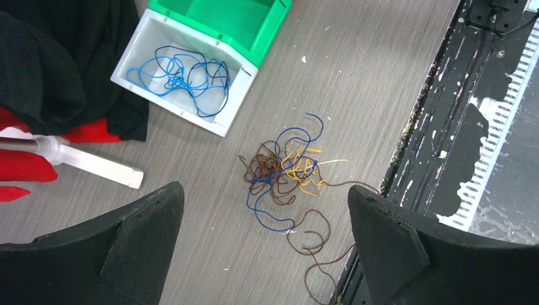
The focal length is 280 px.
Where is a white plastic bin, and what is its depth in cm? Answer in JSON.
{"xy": [159, 32], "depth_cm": 43.0}
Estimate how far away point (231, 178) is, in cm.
45.4
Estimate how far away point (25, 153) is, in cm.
35.1
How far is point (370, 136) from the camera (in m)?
0.434
